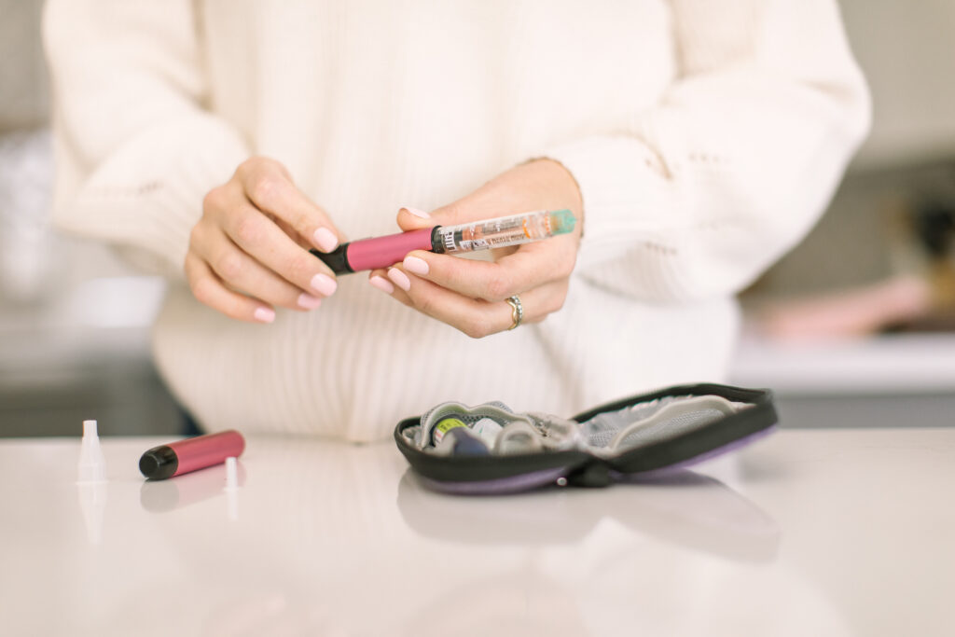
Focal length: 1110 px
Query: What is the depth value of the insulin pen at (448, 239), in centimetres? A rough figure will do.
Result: 58cm.
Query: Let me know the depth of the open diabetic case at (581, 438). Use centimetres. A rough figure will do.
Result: 52cm.
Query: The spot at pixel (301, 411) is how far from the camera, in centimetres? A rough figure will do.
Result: 77cm.
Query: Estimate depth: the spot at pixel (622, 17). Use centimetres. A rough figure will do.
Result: 76cm.
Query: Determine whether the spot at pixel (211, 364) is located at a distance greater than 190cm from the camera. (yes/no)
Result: No.
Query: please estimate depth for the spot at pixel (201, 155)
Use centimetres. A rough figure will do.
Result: 75cm.
